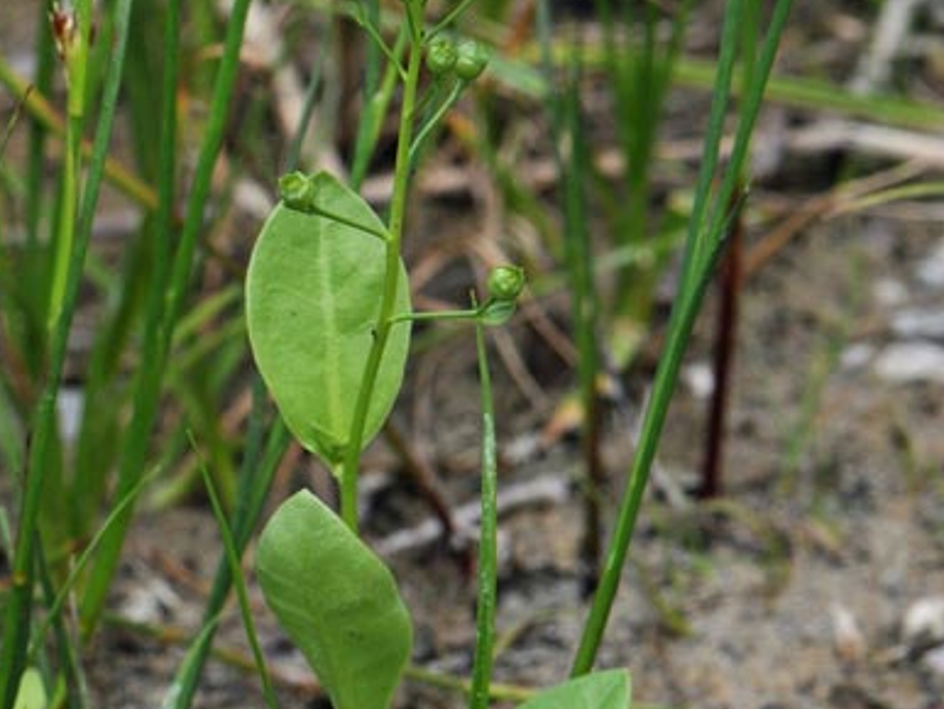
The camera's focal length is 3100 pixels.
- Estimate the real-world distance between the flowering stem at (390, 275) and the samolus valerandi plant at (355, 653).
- About 3.2cm.
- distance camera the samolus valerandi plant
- About 24.5cm.
